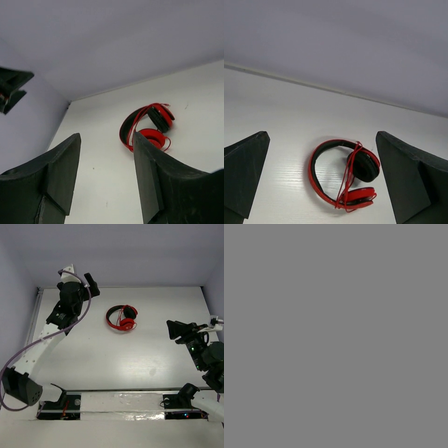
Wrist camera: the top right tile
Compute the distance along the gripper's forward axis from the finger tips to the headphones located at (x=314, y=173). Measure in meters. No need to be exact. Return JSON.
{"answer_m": 0.09}
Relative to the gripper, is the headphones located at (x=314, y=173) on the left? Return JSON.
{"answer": true}
